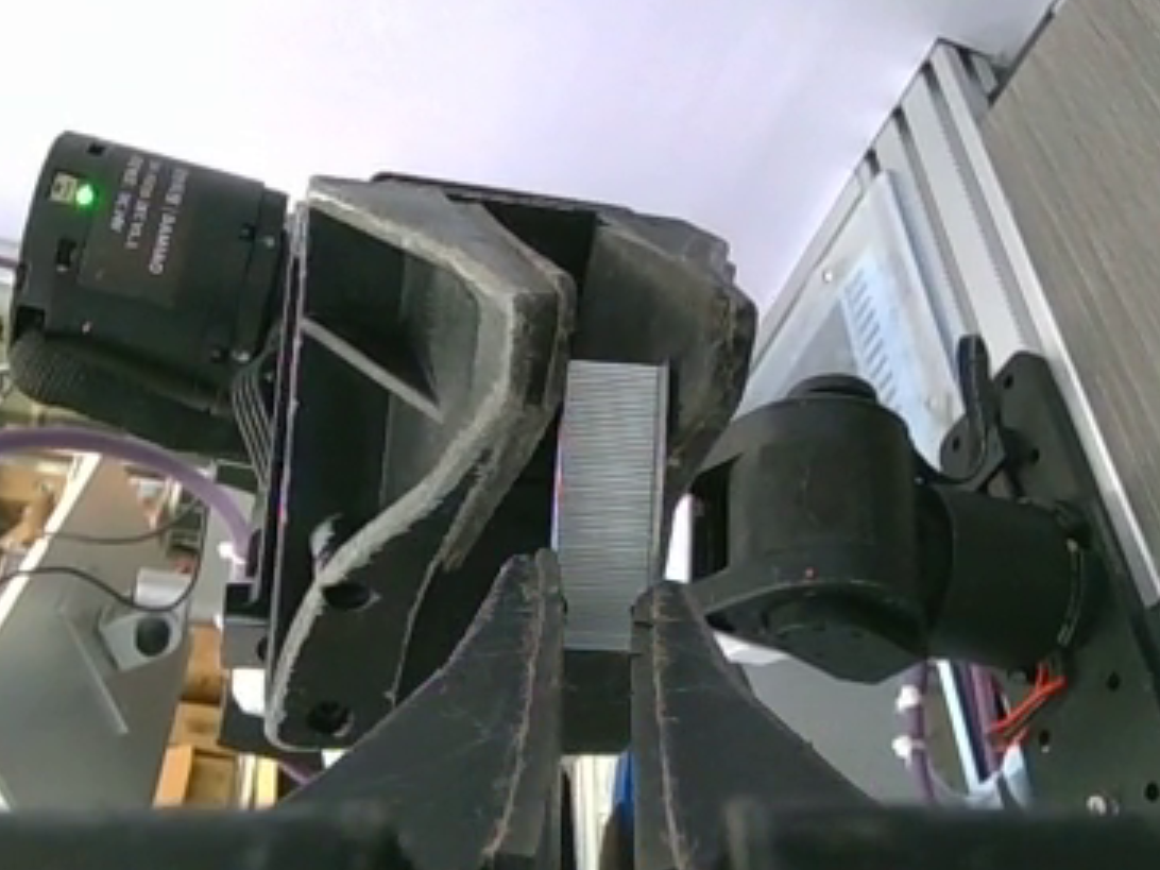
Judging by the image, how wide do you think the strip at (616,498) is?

I'd say 1.3 centimetres.

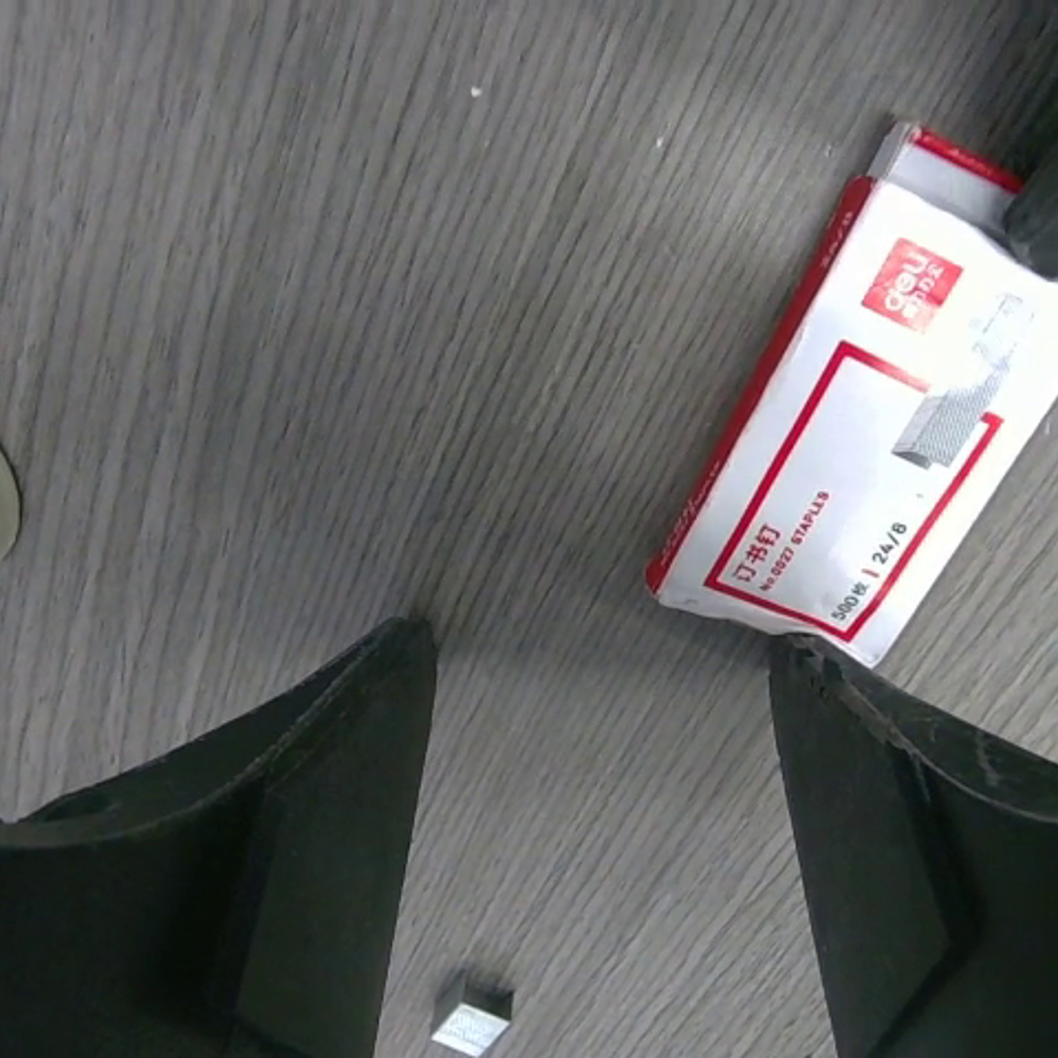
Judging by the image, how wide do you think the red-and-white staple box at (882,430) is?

I'd say 3.9 centimetres.

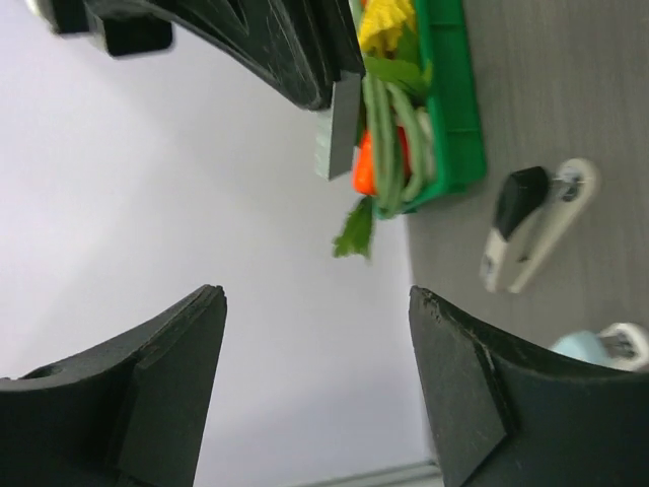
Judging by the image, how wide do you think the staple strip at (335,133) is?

I'd say 1.4 centimetres.

